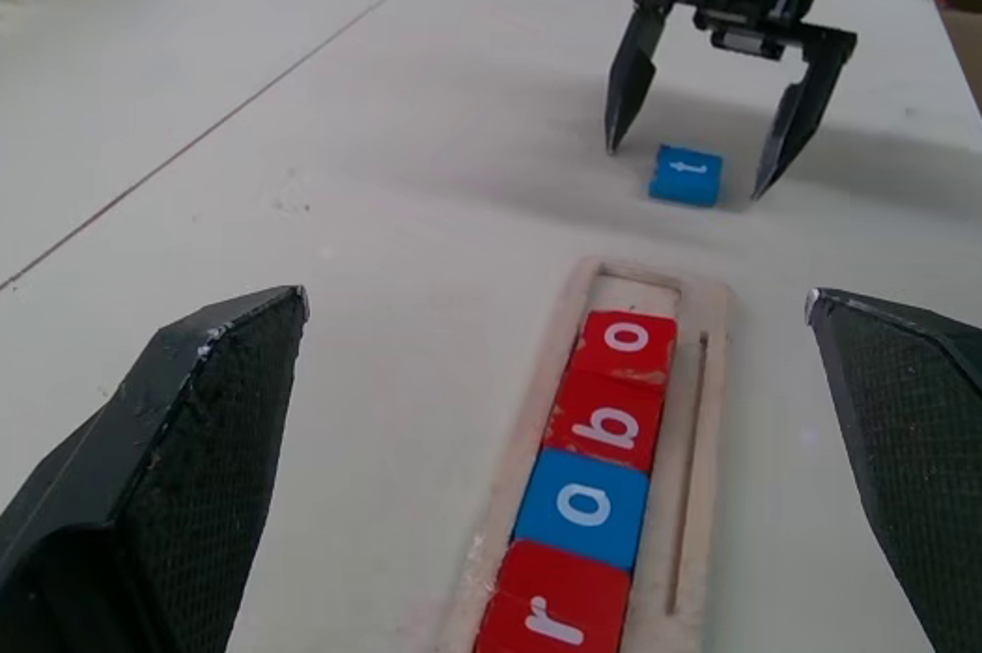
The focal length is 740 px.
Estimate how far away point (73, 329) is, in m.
0.25
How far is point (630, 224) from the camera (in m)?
0.32
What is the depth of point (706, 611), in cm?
18.5
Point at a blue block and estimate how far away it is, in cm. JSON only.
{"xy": [585, 504], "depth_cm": 19.8}
